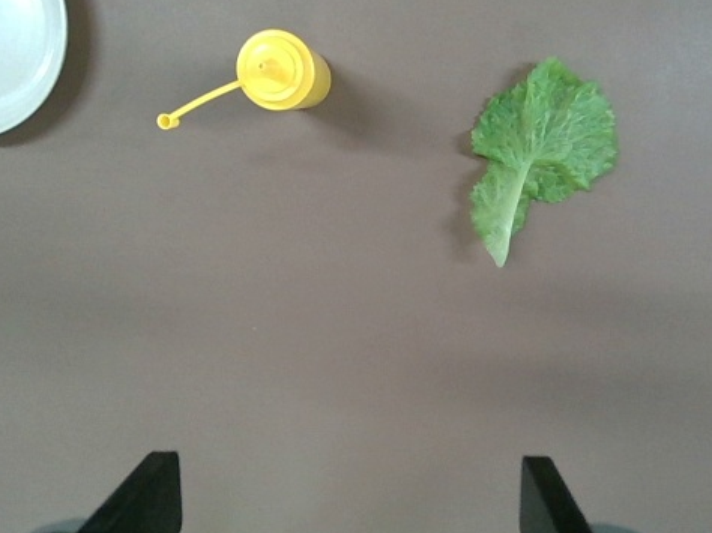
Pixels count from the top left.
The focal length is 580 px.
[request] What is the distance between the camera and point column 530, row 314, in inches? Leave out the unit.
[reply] 21.2
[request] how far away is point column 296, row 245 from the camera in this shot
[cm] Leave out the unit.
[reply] 53.2
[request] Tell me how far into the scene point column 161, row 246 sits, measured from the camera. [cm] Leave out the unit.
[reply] 53.9
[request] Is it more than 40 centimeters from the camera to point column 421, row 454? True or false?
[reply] true
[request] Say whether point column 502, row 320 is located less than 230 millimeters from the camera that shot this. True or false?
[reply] false
